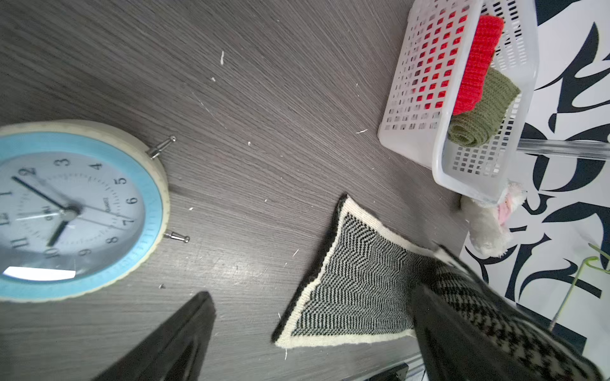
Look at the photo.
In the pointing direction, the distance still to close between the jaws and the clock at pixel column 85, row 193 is 1.2 in.
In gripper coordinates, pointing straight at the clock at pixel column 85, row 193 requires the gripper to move up.
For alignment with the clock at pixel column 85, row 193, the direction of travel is left.
